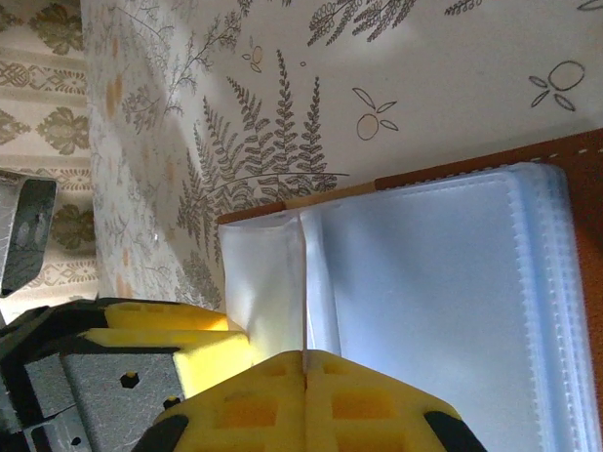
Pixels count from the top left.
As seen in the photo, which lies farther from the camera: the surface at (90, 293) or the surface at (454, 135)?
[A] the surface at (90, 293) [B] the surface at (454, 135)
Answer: A
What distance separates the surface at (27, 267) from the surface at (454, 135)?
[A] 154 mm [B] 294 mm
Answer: A
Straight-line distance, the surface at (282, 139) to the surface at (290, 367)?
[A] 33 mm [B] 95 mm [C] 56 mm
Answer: B
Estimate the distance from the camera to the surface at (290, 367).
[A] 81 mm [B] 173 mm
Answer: A
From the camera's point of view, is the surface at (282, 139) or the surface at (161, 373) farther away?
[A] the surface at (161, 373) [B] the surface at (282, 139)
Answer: B
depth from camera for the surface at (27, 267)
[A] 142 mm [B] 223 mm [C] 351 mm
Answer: A
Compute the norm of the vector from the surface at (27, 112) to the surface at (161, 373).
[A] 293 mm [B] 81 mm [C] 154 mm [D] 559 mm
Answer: D
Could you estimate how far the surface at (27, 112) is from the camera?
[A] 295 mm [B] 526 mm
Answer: B
